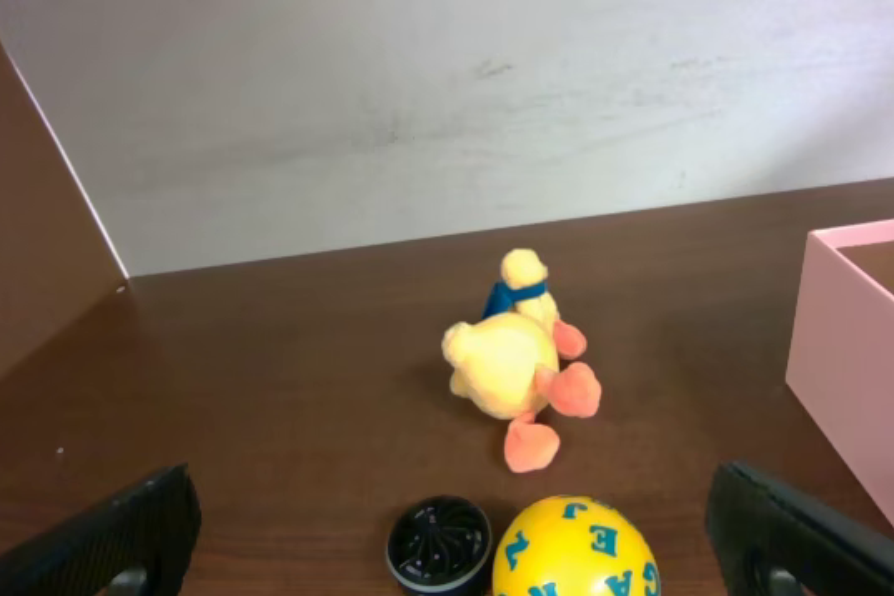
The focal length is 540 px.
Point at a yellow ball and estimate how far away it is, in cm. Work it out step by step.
Pixel: (575, 551)
Opposite edges: (498, 547), (648, 547)
Apparent size = 648 - 498 = 150 px
Actual size ~ 6.0 cm
Distance from the camera = focal length * actual size / apparent size = 540 * 6.0 / 150 = 21.6 cm
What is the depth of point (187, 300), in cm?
62.5
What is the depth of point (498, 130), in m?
0.579
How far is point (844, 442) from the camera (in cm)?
27.8
